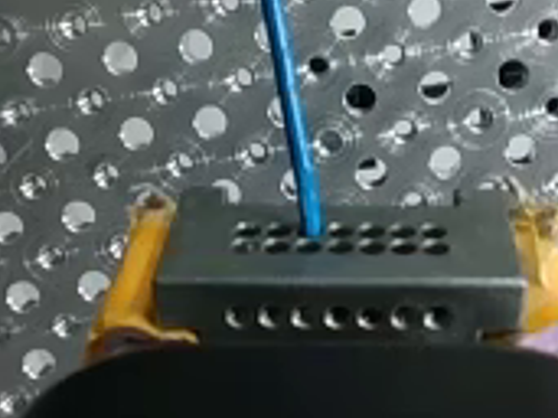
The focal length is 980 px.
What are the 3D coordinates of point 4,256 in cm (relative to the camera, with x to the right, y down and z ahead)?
(-8.0, 1.4, 29.4)

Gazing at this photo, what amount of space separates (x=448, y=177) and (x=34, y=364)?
136mm

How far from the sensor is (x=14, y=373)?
30.3cm

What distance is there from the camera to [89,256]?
294mm

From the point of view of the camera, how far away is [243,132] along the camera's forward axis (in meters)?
0.28

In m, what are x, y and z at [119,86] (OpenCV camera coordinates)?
(-0.045, -0.035, 0.282)

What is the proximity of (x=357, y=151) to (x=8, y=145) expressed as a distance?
0.10 meters

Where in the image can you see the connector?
(367, 305)

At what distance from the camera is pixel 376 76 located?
274 mm

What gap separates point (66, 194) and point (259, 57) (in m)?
0.07

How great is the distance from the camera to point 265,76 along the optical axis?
27.7 cm

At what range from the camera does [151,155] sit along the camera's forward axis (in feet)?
0.94

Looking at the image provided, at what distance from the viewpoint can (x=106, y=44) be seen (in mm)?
279

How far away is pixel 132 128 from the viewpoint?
0.933 ft
